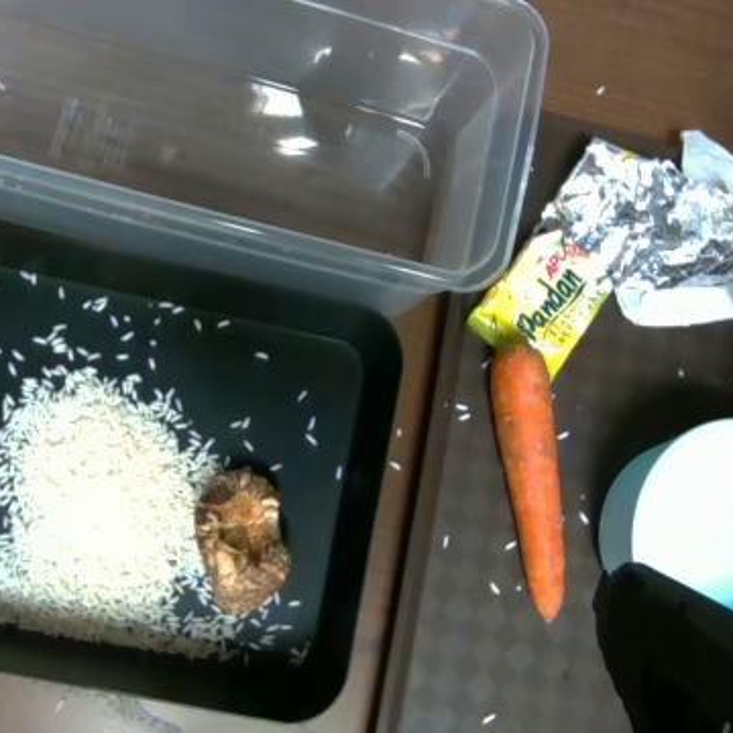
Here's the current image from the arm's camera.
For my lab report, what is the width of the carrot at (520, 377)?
0.023 m
